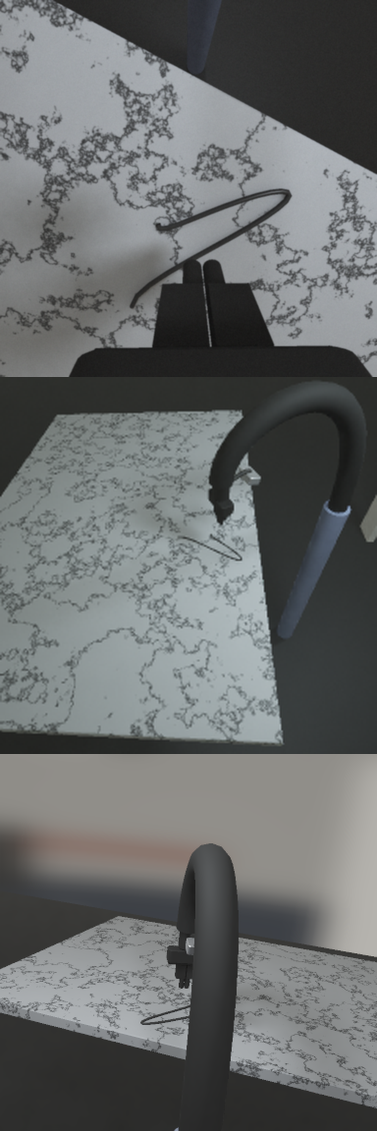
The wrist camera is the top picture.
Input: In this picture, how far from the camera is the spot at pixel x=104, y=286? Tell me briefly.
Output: Measured from the camera, the spot at pixel x=104, y=286 is 25.0 centimetres away.
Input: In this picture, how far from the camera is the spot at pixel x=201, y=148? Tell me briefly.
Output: Measured from the camera, the spot at pixel x=201, y=148 is 21.0 centimetres away.
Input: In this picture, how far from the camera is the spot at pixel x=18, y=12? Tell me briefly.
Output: Measured from the camera, the spot at pixel x=18, y=12 is 17.9 centimetres away.
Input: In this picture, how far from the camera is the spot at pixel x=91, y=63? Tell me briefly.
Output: Measured from the camera, the spot at pixel x=91, y=63 is 18.9 centimetres away.
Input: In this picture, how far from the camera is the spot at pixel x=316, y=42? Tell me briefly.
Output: Measured from the camera, the spot at pixel x=316, y=42 is 100.6 centimetres away.
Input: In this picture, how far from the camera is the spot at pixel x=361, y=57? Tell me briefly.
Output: Measured from the camera, the spot at pixel x=361, y=57 is 102.4 centimetres away.
